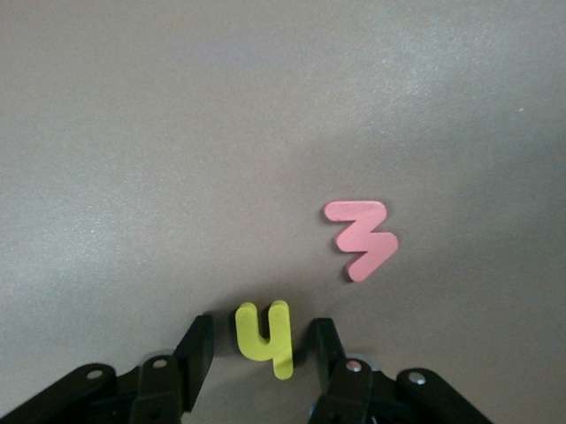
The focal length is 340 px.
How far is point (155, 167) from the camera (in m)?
0.151
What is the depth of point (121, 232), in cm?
15.3
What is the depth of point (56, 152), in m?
0.152
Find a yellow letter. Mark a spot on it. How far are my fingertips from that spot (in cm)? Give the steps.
Where the fingertips would meet: pixel (264, 345), depth ~ 16.4 cm
Yellow letter: pixel (256, 348), depth ~ 14.8 cm
Forward = object depth - fingertip depth = 14.8 - 16.4 = -1.6 cm
Right of the fingertips ~ -0.2 cm
Down from the fingertips ~ -0.5 cm
Distance = sqrt(forward**2 + right**2 + down**2) = sqrt((-1.6)**2 + (-0.2)**2 + (-0.5)**2) = 1.7 cm
